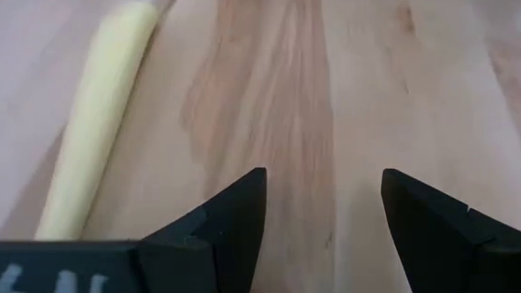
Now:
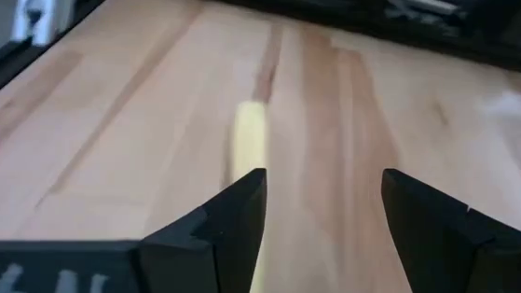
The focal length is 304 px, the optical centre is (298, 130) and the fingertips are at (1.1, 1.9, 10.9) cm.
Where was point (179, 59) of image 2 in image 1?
out of view
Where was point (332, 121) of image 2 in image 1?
[249, 30]
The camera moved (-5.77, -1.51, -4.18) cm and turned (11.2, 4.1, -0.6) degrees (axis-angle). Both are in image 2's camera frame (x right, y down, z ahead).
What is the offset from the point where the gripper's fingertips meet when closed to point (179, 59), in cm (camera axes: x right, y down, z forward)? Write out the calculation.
Match in image 1: out of view, so can't triangulate
Depth by eye ≈ 21.2 cm
Right of the camera = (x − centre x) × depth / focal length = (179 − 298) × 21.2 / 304 = -8.3 cm
Down from the camera = (y − centre y) × depth / focal length = (59 − 130) × 21.2 / 304 = -5.0 cm
Offset = (right, down, depth) − fingertips = (-8.3, -5.0, 21.2) − (1.1, 1.9, 10.9) = (-9.4, -6.9, 10.3) cm
Would closing now pinch that exact spot? no
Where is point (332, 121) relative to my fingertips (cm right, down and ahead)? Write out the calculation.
Match in image 1: (249, 30)
Lens distortion: small
Corrected for the turn = (249, 30) rotated by (-11.2, -4.1, 0.6) degrees = (230, 91)
Parallax in x = 230 − 332 = -102 px
Pixels from centre = 230 − 298 = -68 px
Depth = (focal length × move right − pixels from centre × move ahead) / parallax = (304 × (-5.77) − (-68) × (-4.18)) / (-102) = (-1754.08 − 284.24) / (-102) = -2038.32 / (-102) = 20.0 cm
Right of the camera = (x − centre x) × depth / focal length = (332 − 298) × 20.0 / 304 = 2.2 cm
Down from the camera = (y − centre y) × depth / focal length = (121 − 130) × 20.0 / 304 = -0.6 cm
Offset = (right, down, depth) − fingertips = (2.2, -0.6, 20.0) − (1.1, 1.9, 10.9) = (1.1, -2.5, 9.1) cm
Would closing now pinch that exact spot? no
